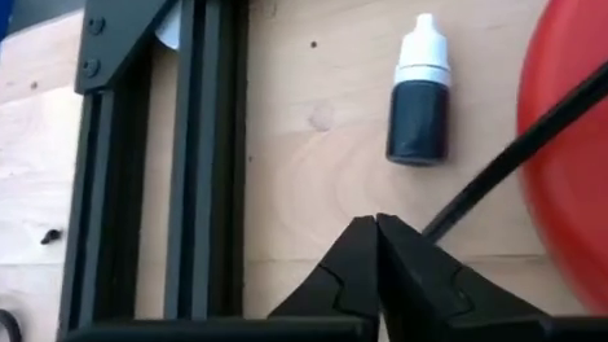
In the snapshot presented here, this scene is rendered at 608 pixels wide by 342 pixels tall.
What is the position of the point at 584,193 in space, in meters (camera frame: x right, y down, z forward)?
(0.066, 0.005, 0.094)

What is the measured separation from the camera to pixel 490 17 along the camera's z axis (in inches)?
5.27

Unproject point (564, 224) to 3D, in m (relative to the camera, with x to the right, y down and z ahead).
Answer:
(0.062, 0.013, 0.096)

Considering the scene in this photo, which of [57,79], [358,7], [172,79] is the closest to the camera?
[358,7]

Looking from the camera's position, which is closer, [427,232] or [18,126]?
[427,232]

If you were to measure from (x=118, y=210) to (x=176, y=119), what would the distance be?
0.163ft

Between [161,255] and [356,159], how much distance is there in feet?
0.305

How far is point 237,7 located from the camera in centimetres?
17.4

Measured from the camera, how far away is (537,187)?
0.330 feet

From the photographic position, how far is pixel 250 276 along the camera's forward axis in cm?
15.9

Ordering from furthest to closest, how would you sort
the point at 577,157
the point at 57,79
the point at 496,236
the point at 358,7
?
1. the point at 57,79
2. the point at 358,7
3. the point at 496,236
4. the point at 577,157

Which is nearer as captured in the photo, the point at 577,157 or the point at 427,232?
the point at 577,157

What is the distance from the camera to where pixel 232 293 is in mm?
155

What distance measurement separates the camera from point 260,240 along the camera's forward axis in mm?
159

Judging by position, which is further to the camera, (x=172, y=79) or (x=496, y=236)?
(x=172, y=79)

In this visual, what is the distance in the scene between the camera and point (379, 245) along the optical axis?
90 millimetres

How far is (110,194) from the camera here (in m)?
0.178

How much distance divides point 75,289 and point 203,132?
0.084 m

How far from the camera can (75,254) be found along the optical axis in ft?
0.577

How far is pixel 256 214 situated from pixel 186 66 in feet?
0.210

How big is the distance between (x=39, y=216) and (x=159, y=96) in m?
0.090

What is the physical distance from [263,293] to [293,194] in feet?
0.121

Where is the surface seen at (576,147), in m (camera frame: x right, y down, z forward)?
(0.065, -0.006, 0.095)
